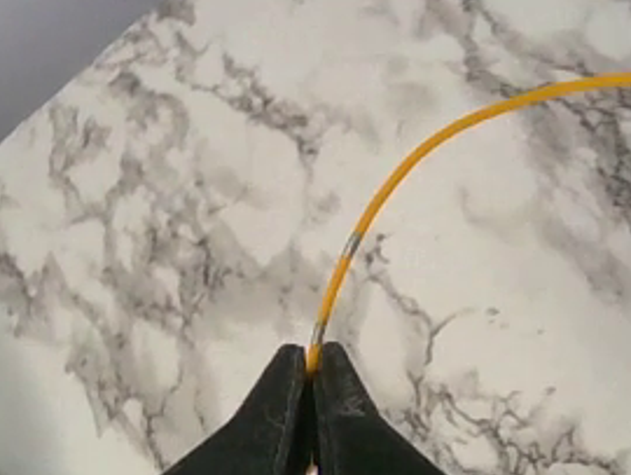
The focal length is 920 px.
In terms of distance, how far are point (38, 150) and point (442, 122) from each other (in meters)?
0.253

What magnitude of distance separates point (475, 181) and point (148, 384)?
0.550 feet

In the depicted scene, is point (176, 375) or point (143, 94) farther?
point (143, 94)

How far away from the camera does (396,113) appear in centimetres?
41.6

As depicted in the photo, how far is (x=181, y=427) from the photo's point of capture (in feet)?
1.268

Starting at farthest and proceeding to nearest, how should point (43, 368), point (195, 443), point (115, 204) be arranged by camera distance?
point (115, 204) > point (43, 368) > point (195, 443)

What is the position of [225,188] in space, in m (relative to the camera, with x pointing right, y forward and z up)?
(-0.043, 0.444, 0.023)

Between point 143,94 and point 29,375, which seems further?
point 143,94

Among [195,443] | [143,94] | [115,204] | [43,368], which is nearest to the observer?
[195,443]

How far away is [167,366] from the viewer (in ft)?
1.333

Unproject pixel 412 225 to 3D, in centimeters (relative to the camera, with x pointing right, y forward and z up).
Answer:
(4.0, 38.1, 0.5)

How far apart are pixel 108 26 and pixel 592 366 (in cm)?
38.9

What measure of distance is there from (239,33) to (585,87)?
0.669ft

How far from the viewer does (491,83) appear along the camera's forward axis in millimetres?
400

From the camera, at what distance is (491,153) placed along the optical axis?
1.250ft

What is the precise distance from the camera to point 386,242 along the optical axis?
38.4cm

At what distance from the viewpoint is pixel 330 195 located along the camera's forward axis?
16.14 inches

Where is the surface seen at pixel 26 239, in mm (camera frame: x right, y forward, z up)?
(-156, 497, -1)

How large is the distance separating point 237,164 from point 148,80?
0.329 feet

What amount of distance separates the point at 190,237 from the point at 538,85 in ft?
0.572

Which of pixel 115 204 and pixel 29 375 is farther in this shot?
pixel 115 204

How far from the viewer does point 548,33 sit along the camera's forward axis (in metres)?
0.398

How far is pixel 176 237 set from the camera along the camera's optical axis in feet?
1.455
